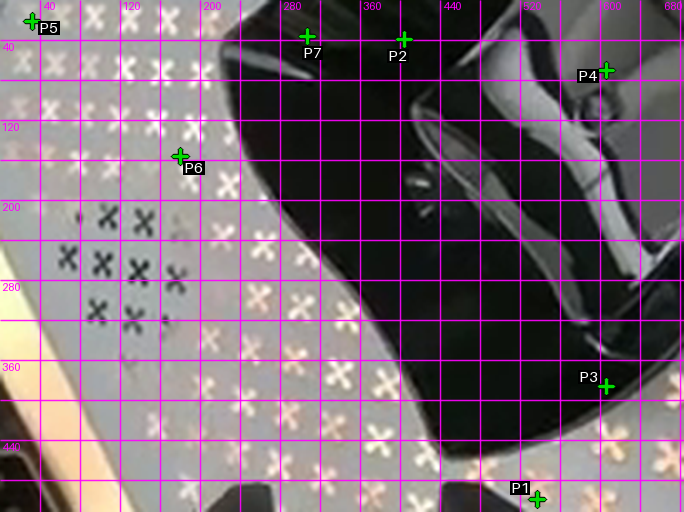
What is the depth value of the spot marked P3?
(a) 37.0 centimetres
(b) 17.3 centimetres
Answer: (b)
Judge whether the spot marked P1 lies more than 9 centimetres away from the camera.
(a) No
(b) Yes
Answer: (b)
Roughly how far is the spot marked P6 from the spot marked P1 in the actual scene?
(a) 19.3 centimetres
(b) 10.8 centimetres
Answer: (b)
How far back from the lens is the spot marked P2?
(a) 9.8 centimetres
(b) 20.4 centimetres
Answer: (b)
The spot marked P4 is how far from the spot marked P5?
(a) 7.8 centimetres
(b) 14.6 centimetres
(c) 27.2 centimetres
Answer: (b)
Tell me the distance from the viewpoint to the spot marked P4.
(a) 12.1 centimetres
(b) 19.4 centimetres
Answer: (b)
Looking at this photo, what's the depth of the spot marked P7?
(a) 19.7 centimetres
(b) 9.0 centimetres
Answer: (a)
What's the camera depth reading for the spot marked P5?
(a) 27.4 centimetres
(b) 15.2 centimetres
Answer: (a)
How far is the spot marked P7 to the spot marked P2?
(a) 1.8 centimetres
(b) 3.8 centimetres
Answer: (a)
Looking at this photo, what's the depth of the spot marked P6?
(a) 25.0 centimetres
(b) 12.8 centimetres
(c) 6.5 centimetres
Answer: (a)
